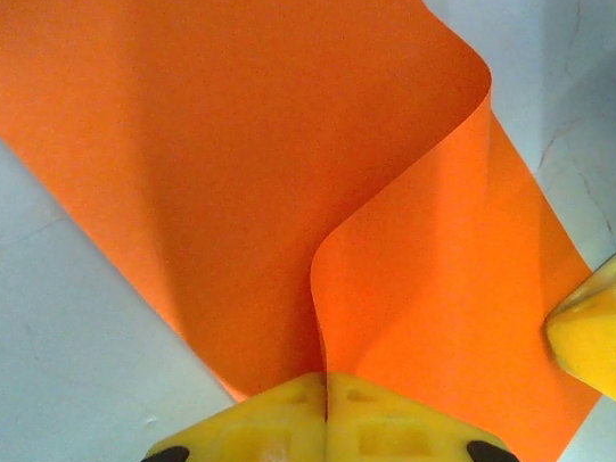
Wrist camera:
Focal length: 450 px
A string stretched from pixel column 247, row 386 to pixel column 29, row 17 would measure 82 millimetres.
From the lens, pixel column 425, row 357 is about 111 millimetres away.
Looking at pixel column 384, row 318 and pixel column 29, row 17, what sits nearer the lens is pixel column 29, row 17.
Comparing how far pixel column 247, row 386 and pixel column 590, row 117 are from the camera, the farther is pixel column 590, row 117.
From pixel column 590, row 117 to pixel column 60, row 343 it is 155 millimetres.
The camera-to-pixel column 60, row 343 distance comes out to 83 millimetres.
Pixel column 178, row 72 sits 92 millimetres from the camera.
